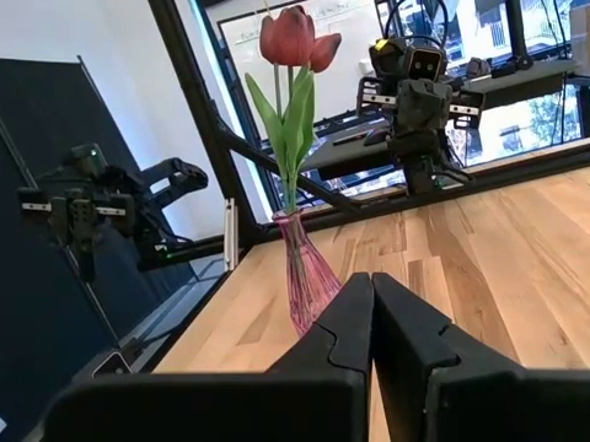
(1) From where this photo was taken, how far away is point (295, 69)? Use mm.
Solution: 369 millimetres
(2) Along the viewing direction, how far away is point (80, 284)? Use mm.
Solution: 2312 millimetres
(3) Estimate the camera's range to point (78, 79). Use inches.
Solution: 105.5 inches
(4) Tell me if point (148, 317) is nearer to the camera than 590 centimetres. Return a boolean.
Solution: True
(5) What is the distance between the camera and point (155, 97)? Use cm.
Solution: 328.9 centimetres
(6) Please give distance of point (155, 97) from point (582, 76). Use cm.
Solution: 295.6 centimetres
